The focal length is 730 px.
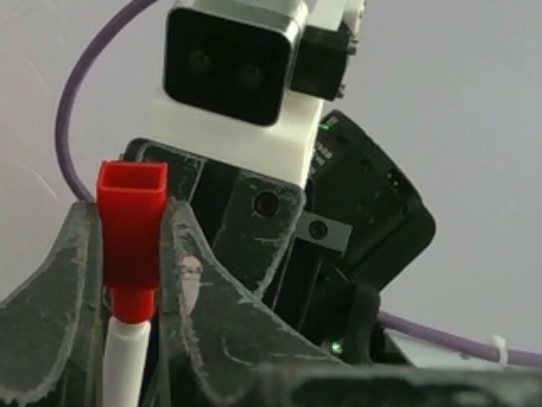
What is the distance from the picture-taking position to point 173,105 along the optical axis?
25.0cm

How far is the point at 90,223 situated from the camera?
0.123 m

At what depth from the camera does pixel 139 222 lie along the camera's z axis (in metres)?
0.128

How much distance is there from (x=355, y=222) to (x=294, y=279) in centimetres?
7.4

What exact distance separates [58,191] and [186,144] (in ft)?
1.777

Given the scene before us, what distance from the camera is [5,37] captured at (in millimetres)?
746

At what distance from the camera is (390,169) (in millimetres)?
316

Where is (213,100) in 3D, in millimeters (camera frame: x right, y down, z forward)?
(-20, -35, 247)

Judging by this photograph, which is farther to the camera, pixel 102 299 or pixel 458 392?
pixel 102 299

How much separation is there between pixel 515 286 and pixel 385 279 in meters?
0.433

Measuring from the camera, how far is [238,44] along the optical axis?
0.754ft

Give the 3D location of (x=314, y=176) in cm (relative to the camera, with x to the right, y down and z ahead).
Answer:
(1.7, -1.2, 31.2)

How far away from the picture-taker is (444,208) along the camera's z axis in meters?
0.730

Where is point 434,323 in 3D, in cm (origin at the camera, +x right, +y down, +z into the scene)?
(14.8, 11.0, 73.7)

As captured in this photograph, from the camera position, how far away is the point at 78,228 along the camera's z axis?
121mm

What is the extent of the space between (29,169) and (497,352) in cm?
52.0

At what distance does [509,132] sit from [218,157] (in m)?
0.536

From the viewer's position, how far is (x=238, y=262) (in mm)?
218

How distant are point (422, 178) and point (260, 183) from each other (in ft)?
1.716
